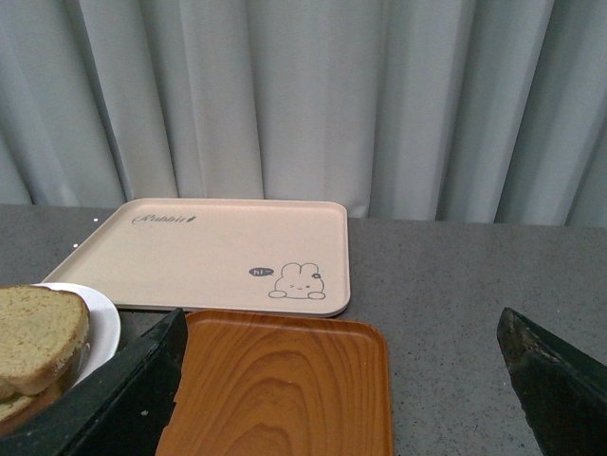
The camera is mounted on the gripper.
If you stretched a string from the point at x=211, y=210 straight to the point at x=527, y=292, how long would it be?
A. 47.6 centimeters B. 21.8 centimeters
A
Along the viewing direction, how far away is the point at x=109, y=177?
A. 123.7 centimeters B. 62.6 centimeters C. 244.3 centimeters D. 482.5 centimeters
B
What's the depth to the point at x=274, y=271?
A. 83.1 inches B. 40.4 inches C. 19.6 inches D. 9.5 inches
C
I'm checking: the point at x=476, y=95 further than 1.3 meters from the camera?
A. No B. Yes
A
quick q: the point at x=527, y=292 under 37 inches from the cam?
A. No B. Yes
B
